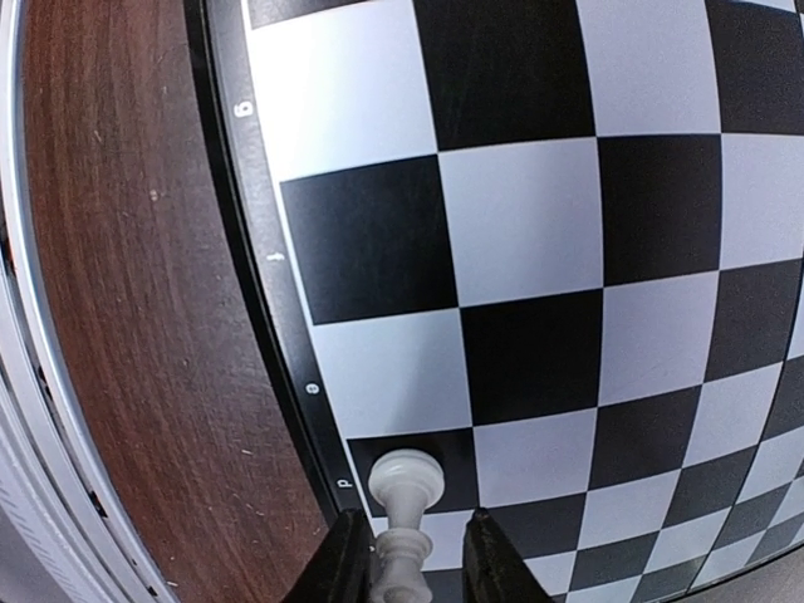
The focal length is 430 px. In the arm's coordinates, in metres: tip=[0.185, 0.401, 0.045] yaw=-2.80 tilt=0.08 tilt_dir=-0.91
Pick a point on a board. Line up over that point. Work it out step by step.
Board: pixel (528, 226)
Going straight down, the gripper lands at: (415, 526)
Error right in the picture ~ 0.023 m
Error up in the picture ~ 0.068 m
Picture right, in the arm's axes = (cos(yaw), sin(yaw)) = (cos(-2.80), sin(-2.80)) = (-0.942, -0.335)
Picture up, in the arm's axes = (-sin(yaw), cos(yaw)) = (0.335, -0.942)
Move = error right * picture right + error up * picture up = 0.023 * (-0.942, -0.335) + 0.068 * (0.335, -0.942) = (0.001, -0.072) m
New position = tip + move = (0.185, 0.401) + (0.001, -0.072) = (0.186, 0.329) m
Length of the move = sqrt(0.001**2 + (-0.072)**2) = 0.072 m
Lined up already (within 0.02 m)? 0.072 >= 0.02, so no
